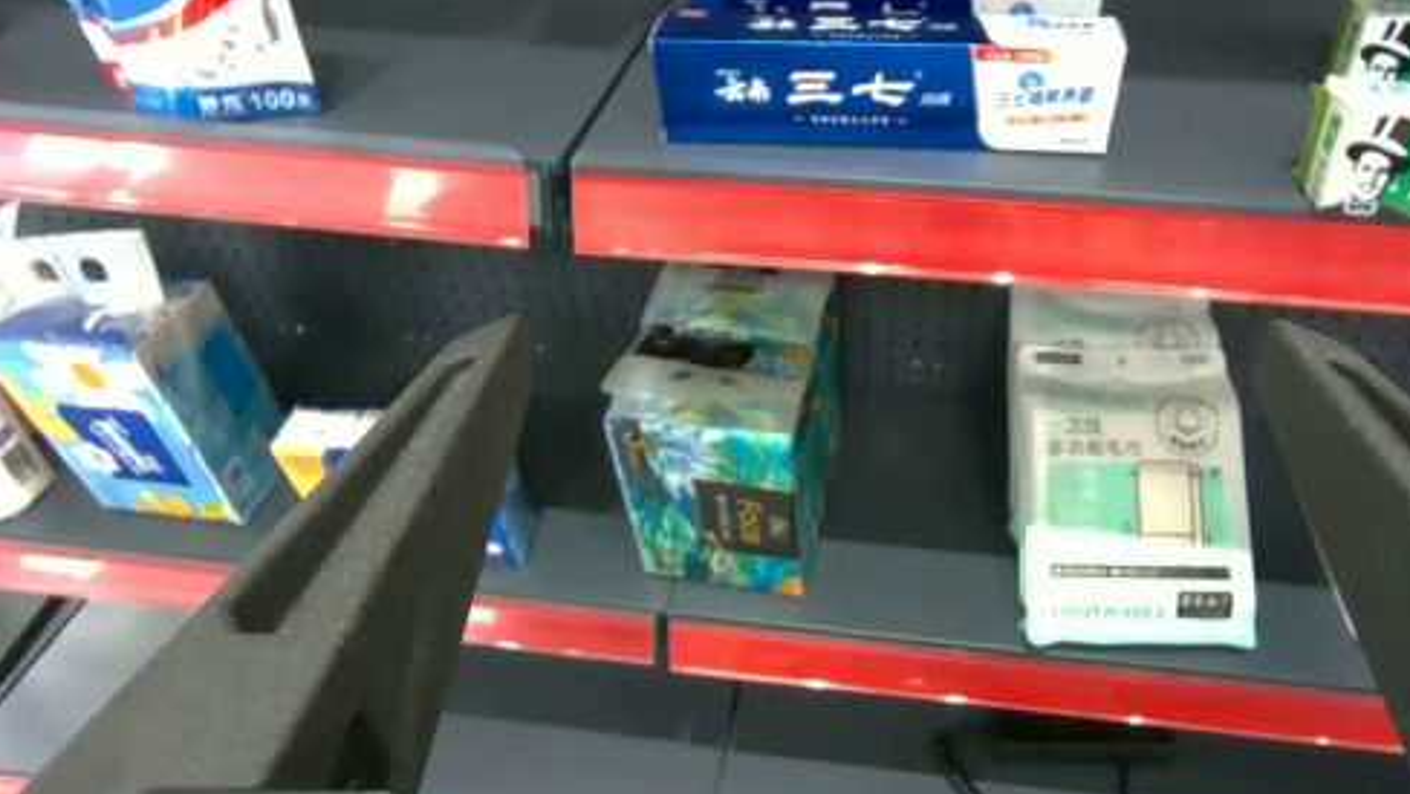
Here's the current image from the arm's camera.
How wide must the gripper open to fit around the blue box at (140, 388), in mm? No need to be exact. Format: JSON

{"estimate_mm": 170}

